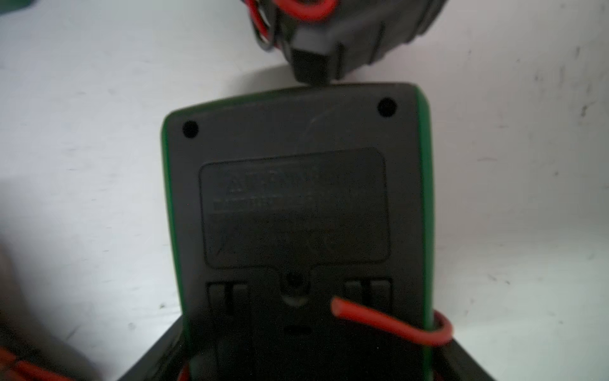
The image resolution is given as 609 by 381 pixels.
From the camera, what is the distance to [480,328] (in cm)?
11.1

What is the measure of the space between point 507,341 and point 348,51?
0.505 feet

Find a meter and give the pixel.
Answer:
[296, 197]

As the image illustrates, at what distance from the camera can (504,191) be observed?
0.349 feet

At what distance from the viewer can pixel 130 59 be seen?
10.2 cm

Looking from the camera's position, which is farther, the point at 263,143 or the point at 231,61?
the point at 231,61

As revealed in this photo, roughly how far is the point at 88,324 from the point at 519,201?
230mm

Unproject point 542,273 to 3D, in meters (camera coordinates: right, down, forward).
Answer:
(0.121, 0.041, 0.109)

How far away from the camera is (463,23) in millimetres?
101

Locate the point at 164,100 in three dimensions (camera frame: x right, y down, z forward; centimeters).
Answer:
(-6.9, -4.0, 10.3)

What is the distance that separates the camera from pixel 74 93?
104mm

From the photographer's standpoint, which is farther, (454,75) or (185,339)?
(454,75)

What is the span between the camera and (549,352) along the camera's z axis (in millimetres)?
111

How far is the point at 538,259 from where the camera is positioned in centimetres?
10.8

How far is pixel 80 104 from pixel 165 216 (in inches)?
2.54

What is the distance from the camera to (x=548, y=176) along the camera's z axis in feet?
0.346

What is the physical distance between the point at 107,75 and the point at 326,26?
109mm

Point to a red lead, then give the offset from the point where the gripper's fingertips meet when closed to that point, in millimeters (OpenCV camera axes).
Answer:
[392, 325], offset (24, -14, -34)
